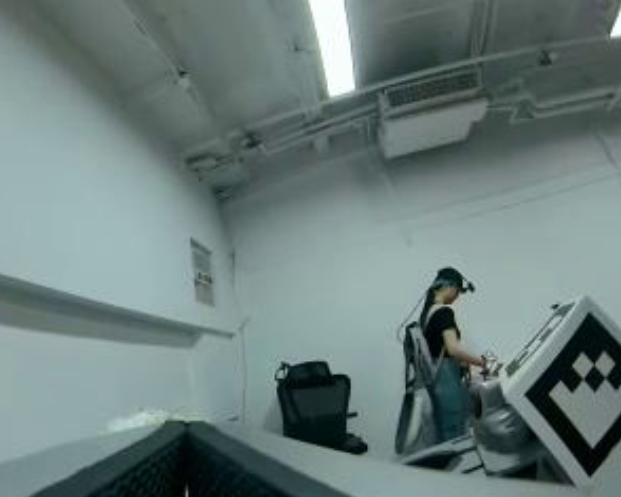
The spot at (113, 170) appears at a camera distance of 1.59 m.
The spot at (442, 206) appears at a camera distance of 3.23 m.
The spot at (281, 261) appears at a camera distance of 3.23 m.
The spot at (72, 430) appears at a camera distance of 1.00 m.
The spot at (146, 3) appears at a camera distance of 1.58 m.
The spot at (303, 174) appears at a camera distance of 3.50 m.
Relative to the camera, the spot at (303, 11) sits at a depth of 1.99 m.
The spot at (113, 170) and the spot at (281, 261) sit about 1.94 m from each other.
